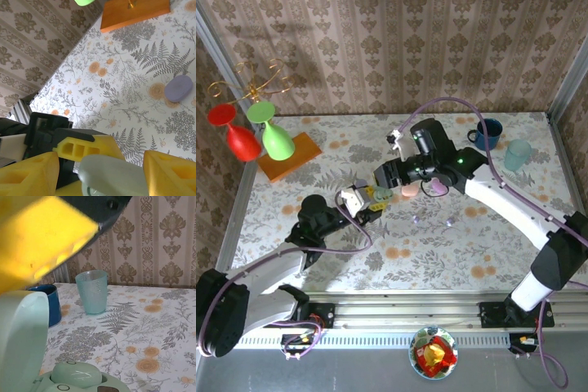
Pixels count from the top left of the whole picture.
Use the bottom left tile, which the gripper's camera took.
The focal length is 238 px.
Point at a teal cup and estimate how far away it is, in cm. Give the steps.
Location: (92, 291)
Endpoints: (91, 270), (91, 314)
Size in the image = 314 − 270 = 44 px
Real size ≈ 11.2 cm
Distance = focal length × real size / size in the image = 238 × 11.2 / 44 = 60.6 cm
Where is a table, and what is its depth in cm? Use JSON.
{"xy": [195, 336], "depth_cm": 46.1}
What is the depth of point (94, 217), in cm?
11.2
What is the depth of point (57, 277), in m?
0.904
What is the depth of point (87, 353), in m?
0.476
